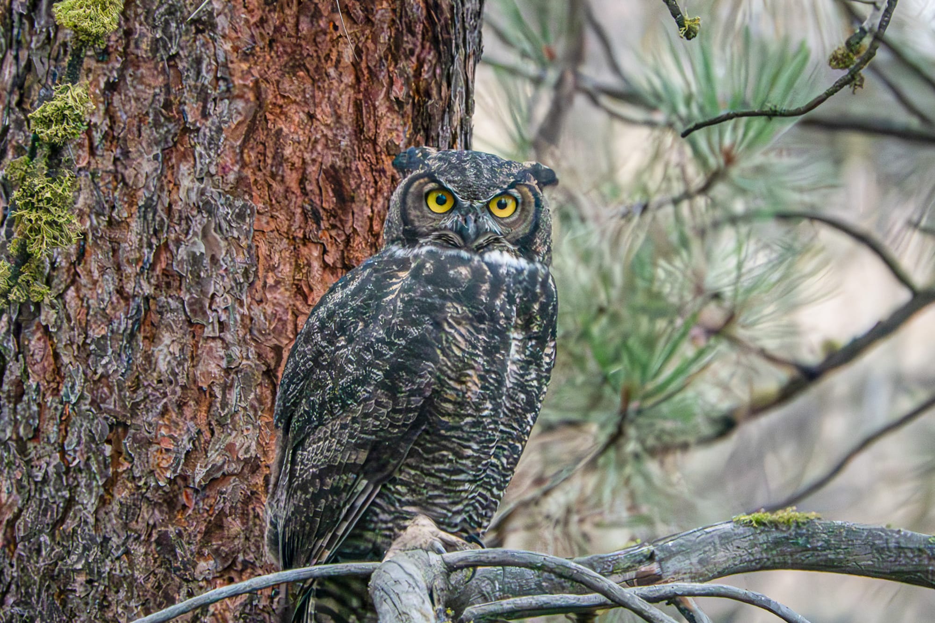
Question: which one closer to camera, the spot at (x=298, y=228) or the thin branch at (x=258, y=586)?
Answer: I'd say the thin branch at (x=258, y=586).

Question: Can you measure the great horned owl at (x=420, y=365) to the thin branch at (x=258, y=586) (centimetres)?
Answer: 27.8 cm

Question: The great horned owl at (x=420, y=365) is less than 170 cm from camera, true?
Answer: yes

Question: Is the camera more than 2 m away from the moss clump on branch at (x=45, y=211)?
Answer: no

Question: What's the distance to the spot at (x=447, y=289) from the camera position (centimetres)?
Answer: Looks like 113.2 cm.

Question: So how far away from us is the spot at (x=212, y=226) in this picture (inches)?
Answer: I'd say 50.4 in.

